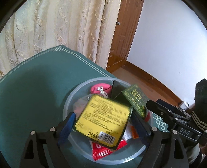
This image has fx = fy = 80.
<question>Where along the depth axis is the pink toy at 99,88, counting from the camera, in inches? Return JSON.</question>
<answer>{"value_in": 7.1}</answer>
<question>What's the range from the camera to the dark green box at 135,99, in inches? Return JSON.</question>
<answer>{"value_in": 5.4}</answer>
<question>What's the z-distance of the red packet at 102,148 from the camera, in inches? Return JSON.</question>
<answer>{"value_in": 4.0}</answer>
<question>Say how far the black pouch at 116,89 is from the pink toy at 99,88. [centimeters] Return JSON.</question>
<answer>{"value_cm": 4.6}</answer>
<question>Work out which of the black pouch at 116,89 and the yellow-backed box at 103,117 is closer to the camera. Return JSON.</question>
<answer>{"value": "yellow-backed box"}</answer>
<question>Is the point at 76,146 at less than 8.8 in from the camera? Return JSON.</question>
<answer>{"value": true}</answer>
